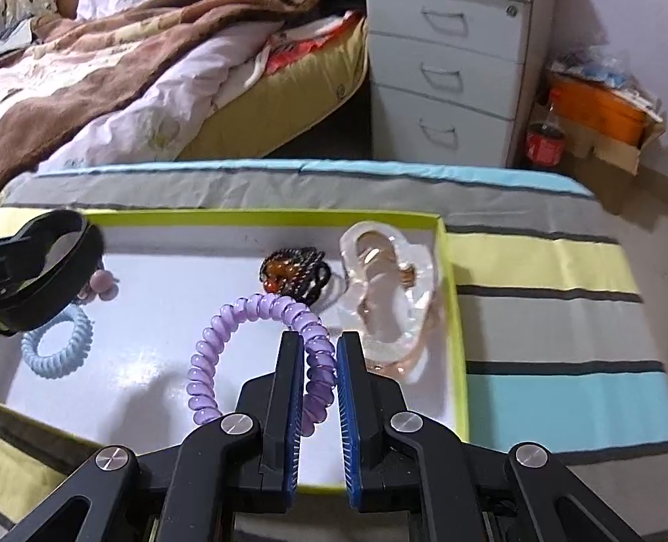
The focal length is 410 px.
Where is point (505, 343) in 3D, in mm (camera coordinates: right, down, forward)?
(94, 40, 206)

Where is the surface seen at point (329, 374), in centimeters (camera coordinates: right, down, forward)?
(-0.1, 3.2, 12.3)

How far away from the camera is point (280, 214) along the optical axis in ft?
0.783

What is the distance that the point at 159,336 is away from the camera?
21.8cm

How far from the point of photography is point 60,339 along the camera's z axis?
0.216 m

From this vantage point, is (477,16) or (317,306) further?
(477,16)

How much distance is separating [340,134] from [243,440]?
1176mm

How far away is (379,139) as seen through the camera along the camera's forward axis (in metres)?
1.061

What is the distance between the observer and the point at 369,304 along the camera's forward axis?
0.609ft

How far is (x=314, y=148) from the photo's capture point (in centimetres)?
114.3

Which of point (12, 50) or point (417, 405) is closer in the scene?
point (417, 405)

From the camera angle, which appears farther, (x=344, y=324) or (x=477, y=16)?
(x=477, y=16)

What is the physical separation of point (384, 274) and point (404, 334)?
37 mm

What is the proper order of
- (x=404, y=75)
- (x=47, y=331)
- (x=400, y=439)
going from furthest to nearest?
(x=404, y=75), (x=47, y=331), (x=400, y=439)

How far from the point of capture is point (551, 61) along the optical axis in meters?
0.939

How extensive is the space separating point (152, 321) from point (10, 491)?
14.5 cm

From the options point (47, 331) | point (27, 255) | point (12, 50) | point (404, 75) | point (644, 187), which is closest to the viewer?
point (27, 255)

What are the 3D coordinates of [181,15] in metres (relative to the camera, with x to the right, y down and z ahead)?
(-0.392, -0.657, 0.840)

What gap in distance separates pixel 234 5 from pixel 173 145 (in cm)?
40.3

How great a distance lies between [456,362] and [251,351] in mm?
106

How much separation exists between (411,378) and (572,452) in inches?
3.71

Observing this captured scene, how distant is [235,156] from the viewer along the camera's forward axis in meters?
0.765

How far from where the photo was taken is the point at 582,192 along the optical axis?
0.933ft
